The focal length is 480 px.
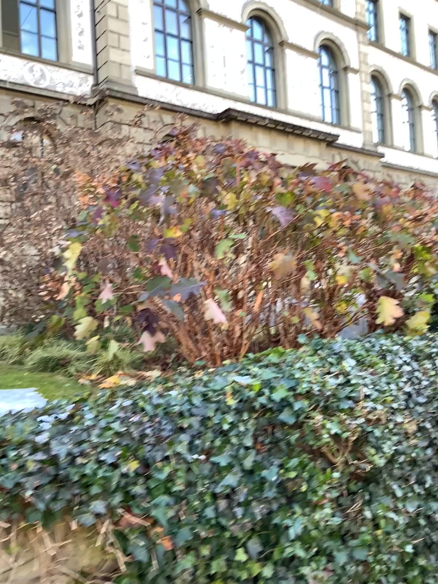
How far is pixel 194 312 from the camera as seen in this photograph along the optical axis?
3250 mm

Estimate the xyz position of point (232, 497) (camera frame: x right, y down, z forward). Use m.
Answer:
(0.06, 0.82, 1.87)

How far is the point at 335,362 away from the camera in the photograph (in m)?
2.50

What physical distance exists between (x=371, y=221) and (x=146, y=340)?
6.49ft

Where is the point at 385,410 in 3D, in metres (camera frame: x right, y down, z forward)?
(0.84, 0.63, 2.44)

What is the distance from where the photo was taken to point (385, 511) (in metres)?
2.21

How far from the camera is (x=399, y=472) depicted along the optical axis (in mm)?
2398

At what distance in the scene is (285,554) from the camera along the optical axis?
1929 millimetres

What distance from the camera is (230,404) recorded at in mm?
2135

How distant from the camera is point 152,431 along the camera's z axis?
1931 millimetres

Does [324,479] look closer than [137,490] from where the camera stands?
No

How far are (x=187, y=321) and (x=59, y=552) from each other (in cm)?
171

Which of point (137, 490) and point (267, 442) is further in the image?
point (267, 442)

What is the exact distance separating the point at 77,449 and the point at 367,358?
1.67 meters

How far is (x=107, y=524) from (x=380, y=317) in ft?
8.40

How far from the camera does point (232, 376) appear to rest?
7.70ft

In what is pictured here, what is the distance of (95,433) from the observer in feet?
5.93

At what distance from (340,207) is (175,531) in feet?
8.89

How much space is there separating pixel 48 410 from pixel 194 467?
0.63 m

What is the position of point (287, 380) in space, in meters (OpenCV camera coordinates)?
(0.33, 0.45, 2.28)
